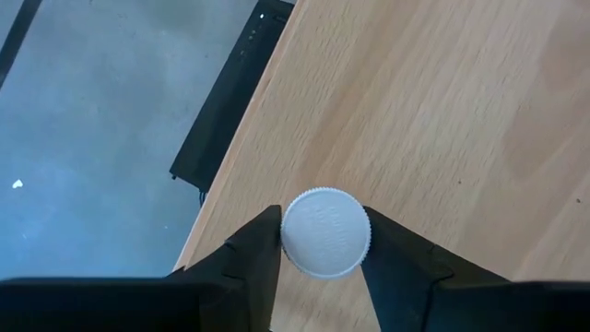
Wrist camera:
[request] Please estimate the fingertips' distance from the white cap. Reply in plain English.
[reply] Right now, the white cap is 2.5 cm from the gripper tips.
